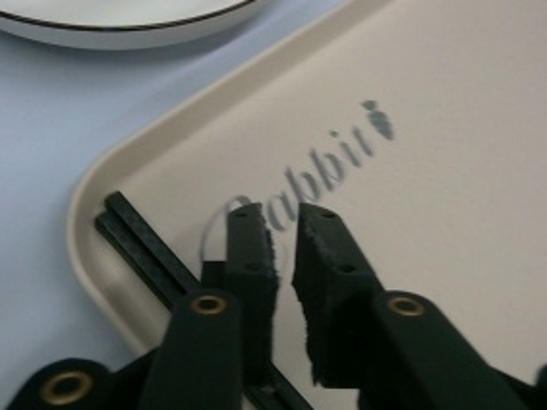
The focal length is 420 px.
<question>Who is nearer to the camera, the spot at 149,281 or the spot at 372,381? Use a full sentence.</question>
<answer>Weighing the spot at 149,281 against the spot at 372,381 for camera distance, the nearer is the spot at 372,381.</answer>
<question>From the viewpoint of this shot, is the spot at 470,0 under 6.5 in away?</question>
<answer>no</answer>
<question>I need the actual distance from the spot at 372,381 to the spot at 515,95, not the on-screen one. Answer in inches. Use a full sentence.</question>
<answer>The real-world distance between the spot at 372,381 and the spot at 515,95 is approximately 6.9 in.</answer>
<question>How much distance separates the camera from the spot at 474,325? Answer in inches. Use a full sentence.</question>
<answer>From the viewpoint of this photo, the spot at 474,325 is 5.7 in away.</answer>
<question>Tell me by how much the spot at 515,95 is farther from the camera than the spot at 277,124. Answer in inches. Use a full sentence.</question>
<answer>How much farther the spot at 515,95 is than the spot at 277,124 from the camera: 1.1 in.</answer>
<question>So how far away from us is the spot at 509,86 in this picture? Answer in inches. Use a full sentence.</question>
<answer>As far as I can tell, the spot at 509,86 is 7.9 in from the camera.</answer>
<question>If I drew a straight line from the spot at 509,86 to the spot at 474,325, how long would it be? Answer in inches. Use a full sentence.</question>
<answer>The spot at 509,86 and the spot at 474,325 sit about 4.6 in from each other.</answer>
